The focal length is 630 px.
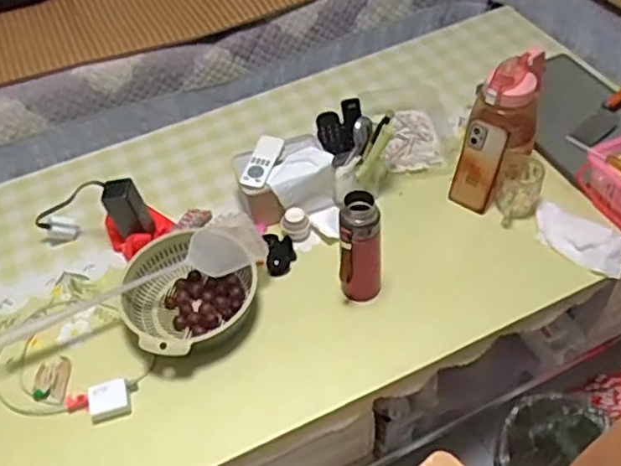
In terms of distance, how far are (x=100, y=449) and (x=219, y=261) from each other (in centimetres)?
35.5

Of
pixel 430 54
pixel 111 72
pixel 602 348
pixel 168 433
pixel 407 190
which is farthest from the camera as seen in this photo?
pixel 111 72

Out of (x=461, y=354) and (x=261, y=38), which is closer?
(x=461, y=354)

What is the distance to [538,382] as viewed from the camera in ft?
4.582

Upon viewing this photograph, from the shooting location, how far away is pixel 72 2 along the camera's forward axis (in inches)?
79.89

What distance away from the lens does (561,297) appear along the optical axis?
1077mm

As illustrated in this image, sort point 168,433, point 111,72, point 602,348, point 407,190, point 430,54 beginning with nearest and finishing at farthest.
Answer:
point 168,433, point 407,190, point 602,348, point 430,54, point 111,72

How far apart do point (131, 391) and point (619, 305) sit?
3.191 ft

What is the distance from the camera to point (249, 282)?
1.076 m

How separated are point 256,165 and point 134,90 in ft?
2.596

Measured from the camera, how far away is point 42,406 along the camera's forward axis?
0.979 metres

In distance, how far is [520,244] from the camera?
1162 mm

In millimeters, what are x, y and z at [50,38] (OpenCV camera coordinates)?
(-839, -629, 2032)

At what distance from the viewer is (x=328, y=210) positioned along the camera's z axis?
3.969 ft

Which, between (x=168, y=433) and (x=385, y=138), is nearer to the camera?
(x=168, y=433)

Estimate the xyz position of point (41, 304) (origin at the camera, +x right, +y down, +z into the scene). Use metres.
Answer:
(-0.478, 0.127, 1.118)

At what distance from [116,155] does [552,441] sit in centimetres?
104.2

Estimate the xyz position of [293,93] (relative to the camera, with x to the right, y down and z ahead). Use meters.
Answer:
(-0.038, -0.317, 1.436)

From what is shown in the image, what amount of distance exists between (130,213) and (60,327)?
22.8 centimetres

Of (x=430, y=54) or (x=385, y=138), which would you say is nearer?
(x=385, y=138)

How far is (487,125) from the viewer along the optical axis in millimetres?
1136

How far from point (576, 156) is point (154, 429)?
0.884 meters

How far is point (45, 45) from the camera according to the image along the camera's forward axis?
6.668ft
